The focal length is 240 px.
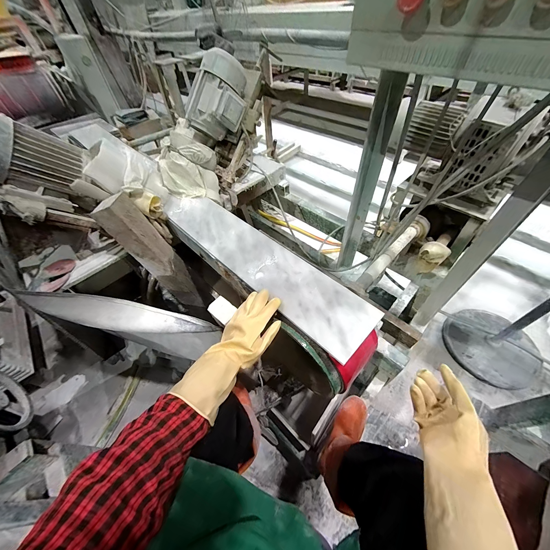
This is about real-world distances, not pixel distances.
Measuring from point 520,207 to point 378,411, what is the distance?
939mm

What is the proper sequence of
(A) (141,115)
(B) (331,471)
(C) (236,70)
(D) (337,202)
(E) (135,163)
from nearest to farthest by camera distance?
(B) (331,471) → (E) (135,163) → (C) (236,70) → (A) (141,115) → (D) (337,202)

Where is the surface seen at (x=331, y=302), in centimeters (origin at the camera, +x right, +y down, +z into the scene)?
(12.7, 6.3, 54.0)

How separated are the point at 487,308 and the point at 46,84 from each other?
313.3 centimetres

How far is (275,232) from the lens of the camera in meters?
1.644

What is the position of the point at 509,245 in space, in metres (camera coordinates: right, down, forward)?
(1.607, -0.199, 1.637)

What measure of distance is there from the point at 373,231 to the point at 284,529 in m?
1.028

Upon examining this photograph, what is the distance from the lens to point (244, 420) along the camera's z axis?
1.618ft

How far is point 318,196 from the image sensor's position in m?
1.996

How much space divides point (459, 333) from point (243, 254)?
125.2cm

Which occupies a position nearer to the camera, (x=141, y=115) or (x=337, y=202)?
(x=141, y=115)

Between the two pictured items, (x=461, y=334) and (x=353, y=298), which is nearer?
(x=353, y=298)

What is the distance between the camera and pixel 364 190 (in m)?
0.788

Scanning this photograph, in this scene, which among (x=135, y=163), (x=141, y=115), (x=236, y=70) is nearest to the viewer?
(x=135, y=163)

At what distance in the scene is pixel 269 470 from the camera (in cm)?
95.2

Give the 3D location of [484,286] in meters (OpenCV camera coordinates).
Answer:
(1.326, 0.073, 1.511)

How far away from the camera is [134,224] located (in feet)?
2.250

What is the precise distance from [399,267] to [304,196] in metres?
1.188

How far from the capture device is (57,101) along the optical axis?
1.761 meters

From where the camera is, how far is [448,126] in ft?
2.375

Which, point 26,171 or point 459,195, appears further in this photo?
point 459,195

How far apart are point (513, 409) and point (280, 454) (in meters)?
0.798

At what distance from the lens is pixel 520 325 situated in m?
1.029
